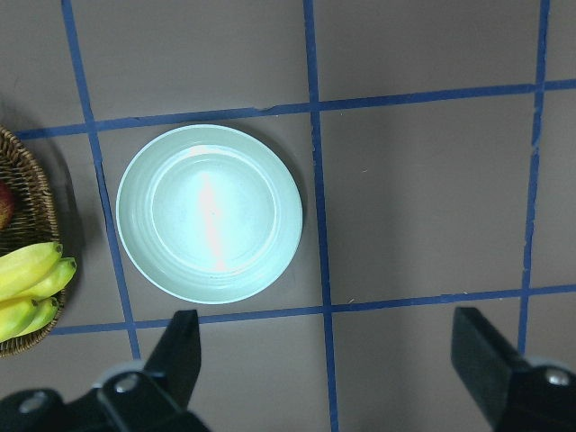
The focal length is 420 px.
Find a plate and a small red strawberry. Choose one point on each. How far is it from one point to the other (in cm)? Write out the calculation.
Plate: at (209, 206), depth ≈ 46.4 cm
Small red strawberry: at (6, 198), depth ≈ 43.5 cm
Difference across the image ≈ 20.5 cm
Depth difference = 46.4 - 43.5 = 2.9 cm
Distance = √(difference across the image² + depth difference²) = √(20.5² + 2.9²) = 20.7 cm
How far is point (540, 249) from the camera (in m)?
0.493
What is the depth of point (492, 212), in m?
0.479
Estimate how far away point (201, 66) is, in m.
0.432
